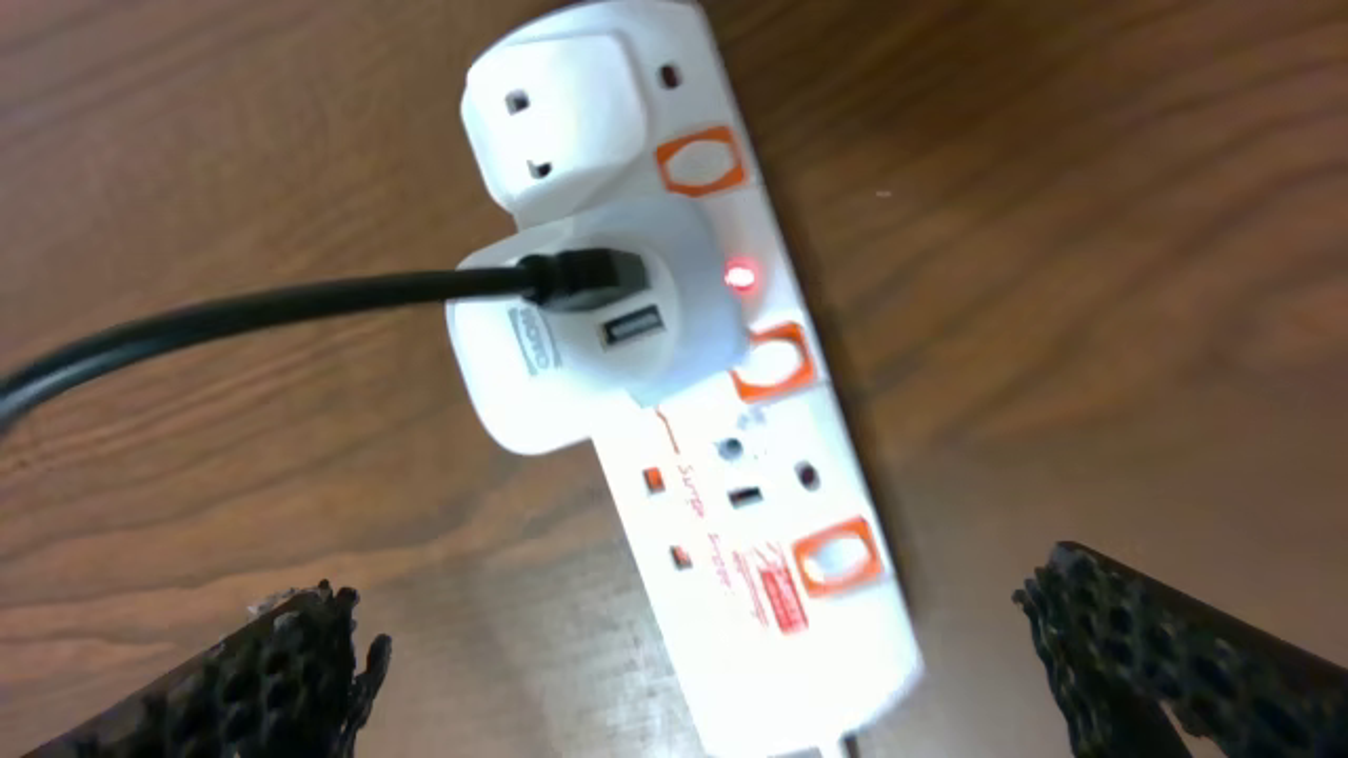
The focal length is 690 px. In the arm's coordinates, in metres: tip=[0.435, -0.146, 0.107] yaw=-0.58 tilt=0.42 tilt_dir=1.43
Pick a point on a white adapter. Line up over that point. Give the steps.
White adapter: pixel (601, 116)
Where the gripper would land: (730, 492)
Gap right in the image ≈ -0.033 m
Gap up in the image ≈ 0.097 m
Image right, in the arm's axes = (cos(yaw), sin(yaw)) = (cos(-0.58), sin(-0.58)) = (0.836, -0.548)
Image up, in the arm's axes = (-sin(yaw), cos(yaw)) = (0.548, 0.836)
Move = gap right × image right + gap up × image up = -0.033 × (0.836, -0.548) + 0.097 × (0.548, 0.836) = (0.026, 0.099) m
Goal = tip + move = (0.435, -0.146) + (0.026, 0.099) = (0.461, -0.047) m
Distance to move = √(0.026² + 0.099²) = 0.102 m
Lined up already (within 0.02 m)? 0.102 ≥ 0.02, so no
